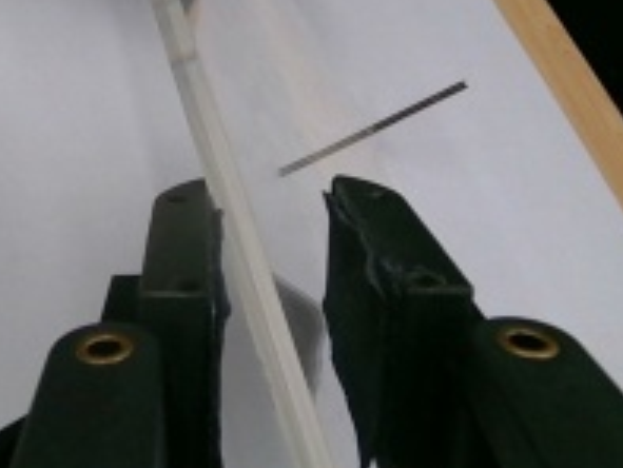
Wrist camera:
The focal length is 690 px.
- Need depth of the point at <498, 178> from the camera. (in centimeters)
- 49.0 cm.
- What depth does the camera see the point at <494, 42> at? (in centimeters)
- 56.9 cm.
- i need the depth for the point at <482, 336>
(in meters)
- 0.074 m.
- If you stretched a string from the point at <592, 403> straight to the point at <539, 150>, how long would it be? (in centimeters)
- 48.5 cm.
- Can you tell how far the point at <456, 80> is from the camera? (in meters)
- 0.525 m.
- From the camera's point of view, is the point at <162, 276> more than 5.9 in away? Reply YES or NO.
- NO.
